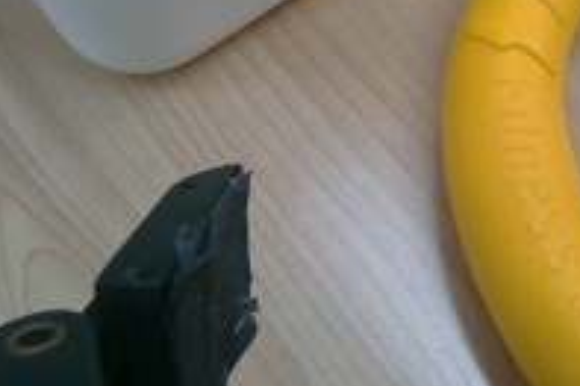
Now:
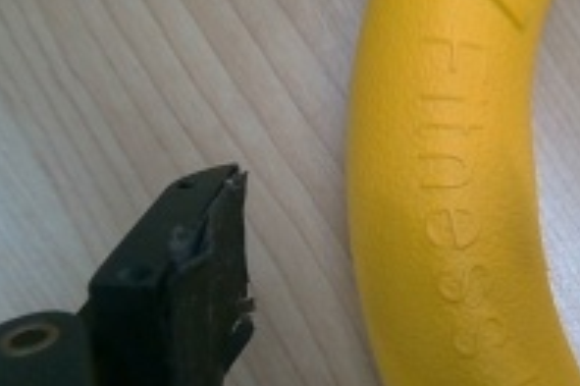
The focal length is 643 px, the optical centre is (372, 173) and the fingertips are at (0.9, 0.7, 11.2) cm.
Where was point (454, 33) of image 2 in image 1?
[514, 77]
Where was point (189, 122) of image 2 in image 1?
[318, 173]
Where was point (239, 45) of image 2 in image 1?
[348, 120]
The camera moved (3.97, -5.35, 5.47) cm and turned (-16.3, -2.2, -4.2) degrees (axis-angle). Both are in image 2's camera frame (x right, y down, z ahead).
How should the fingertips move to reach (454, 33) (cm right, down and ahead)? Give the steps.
In image 1: (514, 77)
Lens distortion: small
Corrected for the turn = (514, 77) rotated by (16.3, 2.2, 4.2) degrees = (568, -113)
Parallax in y = -113 - 33 = -146 px
Pixels from centre = -113 - 173 = -286 px
Depth = (focal length · move down - pixels from centre · move ahead) / parallax = (643 · (-5.35) - (-286) · 5.47) / (-146) = (-3440.05 - (-1564.42)) / (-146) = -1875.63 / (-146) = 12.8 cm
Right of the camera = (x - centre x) · depth / focal length = (454 - 372) · 12.8 / 643 = 1.6 cm
Down from the camera = (y - centre y) · depth / focal length = (33 - 173) · 12.8 / 643 = -2.8 cm
From the fingertips = (right, down, depth) - fingertips = (1.6, -2.8, 12.8) - (0.9, 0.7, 11.2) = (0.7, -3.5, 1.6) cm
Would closing now pinch that exact spot? no
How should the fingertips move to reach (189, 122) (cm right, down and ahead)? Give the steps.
In image 1: (318, 173)
Lens distortion: small
Corrected for the turn = (318, 173) rotated by (16.3, 2.2, 4.2) degrees = (348, -18)
Parallax in x = 348 - 189 = 159 px
Pixels from centre = 348 - 372 = -24 px
Depth = (focal length · move right - pixels from centre · move ahead) / parallax = (643 · 3.97 - (-24) · 5.47) / 159 = (2552.71 - (-131.28)) / 159 = 2683.99 / 159 = 16.9 cm
Right of the camera = (x - centre x) · depth / focal length = (189 - 372) · 16.9 / 643 = -4.8 cm
Down from the camera = (y - centre y) · depth / focal length = (122 - 173) · 16.9 / 643 = -1.3 cm
From the fingertips = (right, down, depth) - fingertips = (-4.8, -1.3, 16.9) - (0.9, 0.7, 11.2) = (-5.7, -2.0, 5.7) cm
Would closing now pinch that exact spot? no
